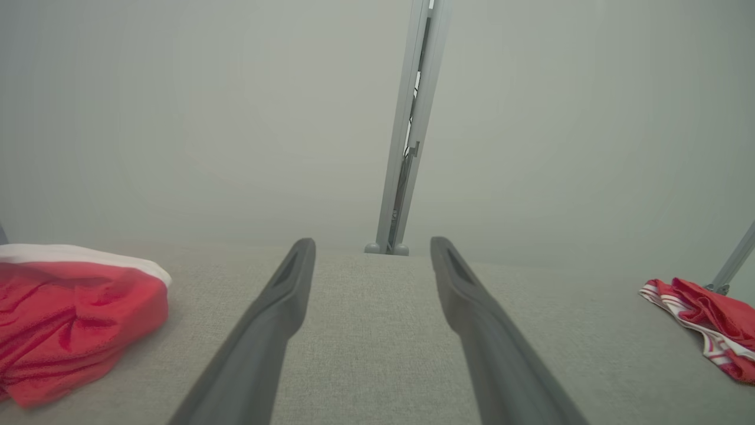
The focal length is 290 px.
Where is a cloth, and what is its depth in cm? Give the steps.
Location: (82, 296)
Edges: (85, 248), (85, 383)
Size in pixels = 383 - 248 = 135 px
Physical size: about 10.1 cm
Depth = focal length * physical size / size in pixels = 290 * 10.1 / 135 = 21.7 cm
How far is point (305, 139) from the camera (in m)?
0.63
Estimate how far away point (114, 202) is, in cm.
65.4
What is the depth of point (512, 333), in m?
0.07
